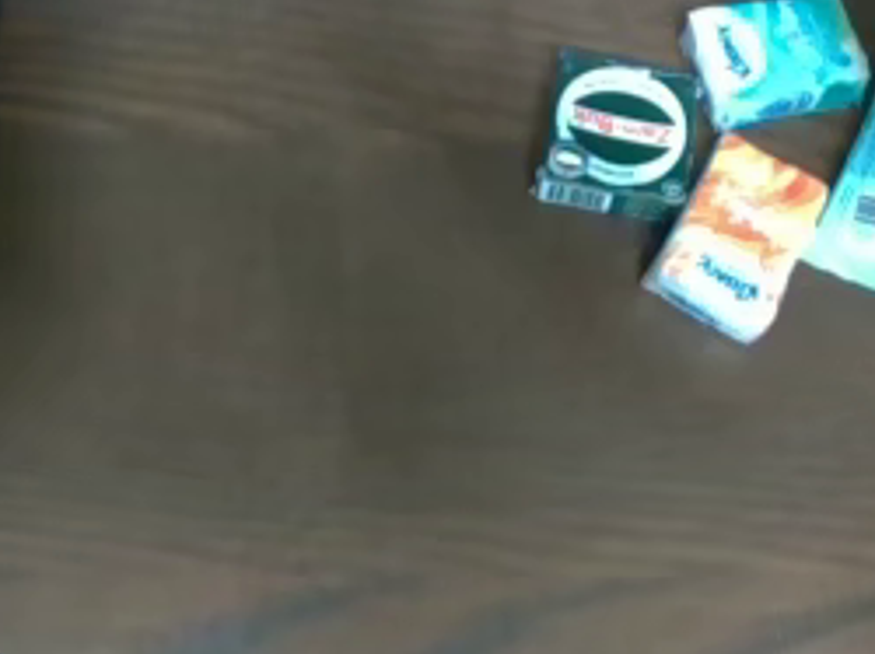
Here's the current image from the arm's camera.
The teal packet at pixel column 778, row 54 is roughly 2.9 inches across.
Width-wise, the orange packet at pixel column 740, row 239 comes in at 2.0 inches.
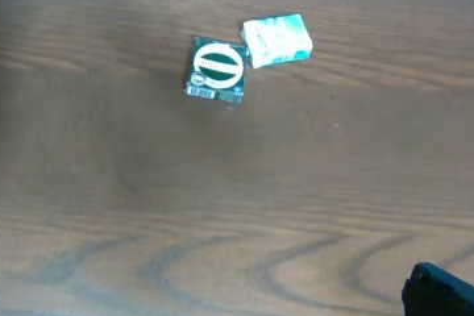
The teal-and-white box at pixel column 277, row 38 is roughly 2.1 inches across.
